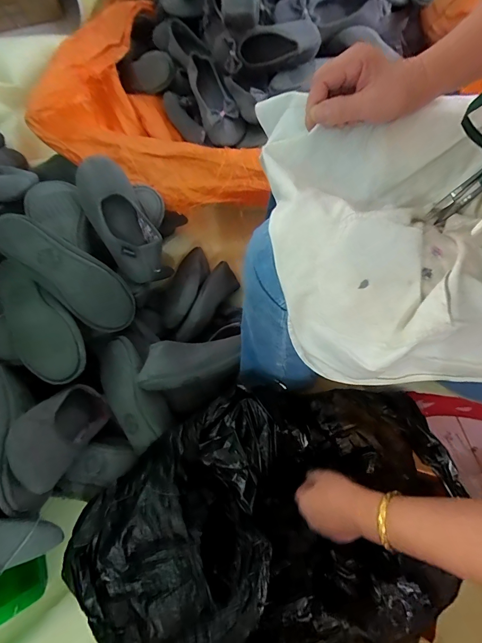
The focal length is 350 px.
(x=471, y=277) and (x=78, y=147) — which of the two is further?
(x=78, y=147)

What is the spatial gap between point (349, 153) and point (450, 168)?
0.396 ft

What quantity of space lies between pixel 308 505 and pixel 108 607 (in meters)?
0.308

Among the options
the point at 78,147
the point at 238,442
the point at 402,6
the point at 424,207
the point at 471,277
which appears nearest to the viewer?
the point at 471,277

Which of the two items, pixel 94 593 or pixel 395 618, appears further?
pixel 94 593

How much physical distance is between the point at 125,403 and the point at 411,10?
3.738 ft

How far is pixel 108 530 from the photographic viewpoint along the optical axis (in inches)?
18.40

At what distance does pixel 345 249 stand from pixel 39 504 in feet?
1.739

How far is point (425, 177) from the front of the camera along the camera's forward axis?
0.411 metres

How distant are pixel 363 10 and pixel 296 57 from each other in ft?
0.673

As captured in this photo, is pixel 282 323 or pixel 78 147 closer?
pixel 282 323

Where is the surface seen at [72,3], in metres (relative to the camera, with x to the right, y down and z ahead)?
(-0.595, -1.127, 1.273)

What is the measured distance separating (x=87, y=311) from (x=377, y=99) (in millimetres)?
514

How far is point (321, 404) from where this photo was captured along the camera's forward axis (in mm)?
567

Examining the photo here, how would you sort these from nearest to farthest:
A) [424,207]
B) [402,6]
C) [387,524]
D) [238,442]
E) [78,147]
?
[387,524] < [424,207] < [238,442] < [78,147] < [402,6]

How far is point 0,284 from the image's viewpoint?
1.988 ft

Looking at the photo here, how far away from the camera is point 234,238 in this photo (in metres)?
0.893

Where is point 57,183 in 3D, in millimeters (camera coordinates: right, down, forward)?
(-357, -266, 687)

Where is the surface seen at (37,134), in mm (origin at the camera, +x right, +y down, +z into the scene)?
(-443, -408, 776)

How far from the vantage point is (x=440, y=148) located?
15.75 inches

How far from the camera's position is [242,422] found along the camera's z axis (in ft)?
1.760

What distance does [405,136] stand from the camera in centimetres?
40.3

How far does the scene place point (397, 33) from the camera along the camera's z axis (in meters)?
0.917
